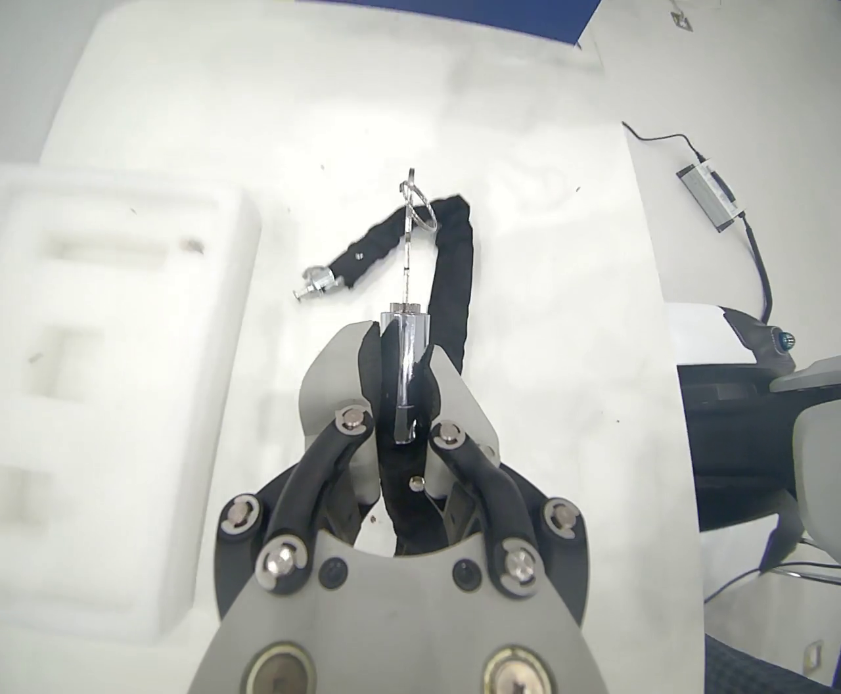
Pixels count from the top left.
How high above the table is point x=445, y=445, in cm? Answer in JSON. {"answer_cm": 16.8}
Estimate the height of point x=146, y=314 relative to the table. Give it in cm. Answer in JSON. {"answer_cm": 3.3}
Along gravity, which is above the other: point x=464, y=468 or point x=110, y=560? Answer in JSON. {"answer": "point x=464, y=468"}
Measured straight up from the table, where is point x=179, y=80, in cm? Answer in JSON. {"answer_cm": 0.0}
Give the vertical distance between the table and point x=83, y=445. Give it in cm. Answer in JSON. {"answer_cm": 3.2}
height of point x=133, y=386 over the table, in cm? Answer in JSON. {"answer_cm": 3.3}
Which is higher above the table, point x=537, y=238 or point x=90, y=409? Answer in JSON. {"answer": "point x=90, y=409"}
